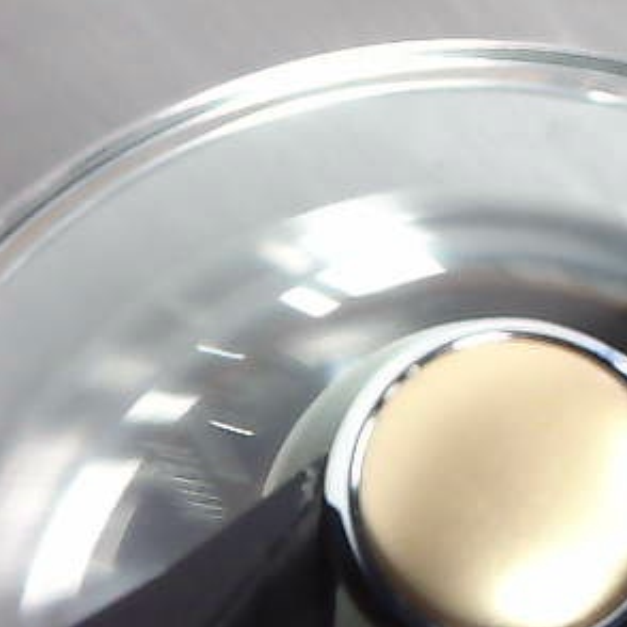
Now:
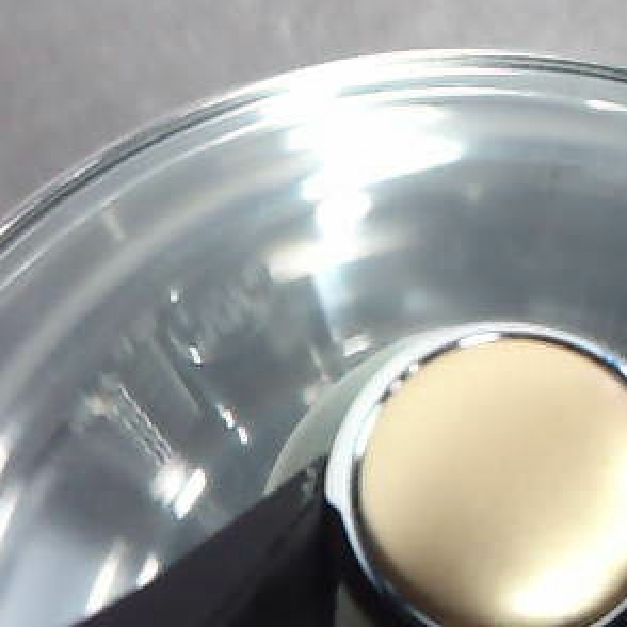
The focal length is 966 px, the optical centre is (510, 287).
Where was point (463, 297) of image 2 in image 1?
hidden
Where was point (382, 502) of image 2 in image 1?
moved
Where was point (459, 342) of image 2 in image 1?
moved
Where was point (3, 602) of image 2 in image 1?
hidden
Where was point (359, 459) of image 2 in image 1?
moved
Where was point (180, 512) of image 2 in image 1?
hidden
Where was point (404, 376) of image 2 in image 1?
moved
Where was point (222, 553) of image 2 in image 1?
on the gripper
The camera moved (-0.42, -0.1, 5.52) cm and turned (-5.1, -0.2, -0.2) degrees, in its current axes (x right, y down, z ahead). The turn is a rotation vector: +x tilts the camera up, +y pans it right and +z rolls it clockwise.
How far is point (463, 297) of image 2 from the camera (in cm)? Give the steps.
In image 1: hidden, so can't triangulate
Depth ≈ 20.3 cm
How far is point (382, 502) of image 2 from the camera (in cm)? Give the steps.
In image 1: it moved, so can't triangulate
Depth ≈ 10.9 cm
